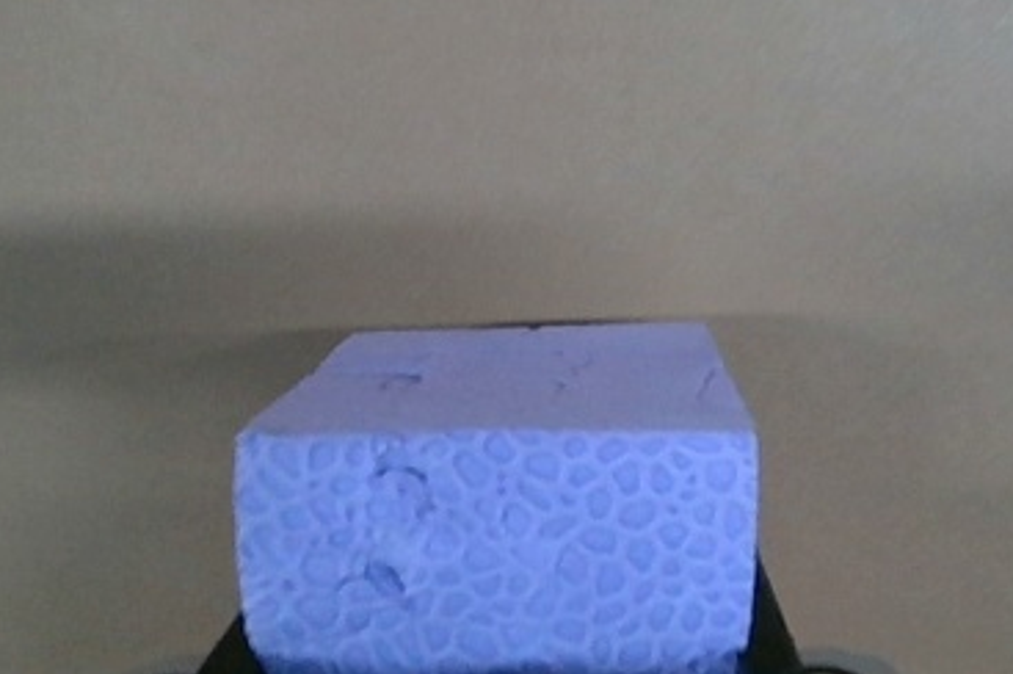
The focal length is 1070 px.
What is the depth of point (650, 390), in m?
0.140
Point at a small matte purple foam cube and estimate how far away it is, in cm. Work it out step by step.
Location: (495, 523)
Edge pixels: (244, 588), (752, 588)
Span in the image = 752 - 244 = 508 px
Actual span ≈ 5.7 cm
Depth = focal length · actual span / span in the image = 1070 · 5.7 / 508 = 12.0 cm
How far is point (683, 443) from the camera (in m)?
0.116
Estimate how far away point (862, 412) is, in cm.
21.3
